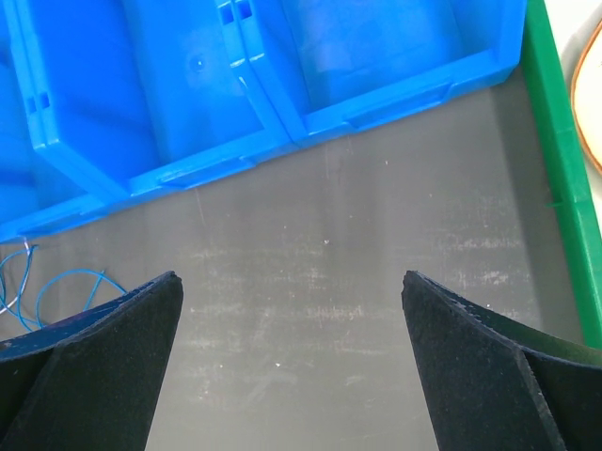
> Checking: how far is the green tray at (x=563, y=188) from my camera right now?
That's 221 mm.
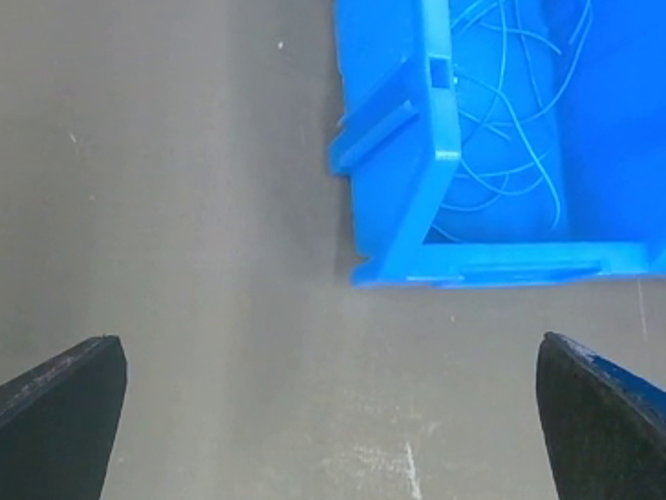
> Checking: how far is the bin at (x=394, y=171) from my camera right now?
That's 293 mm.
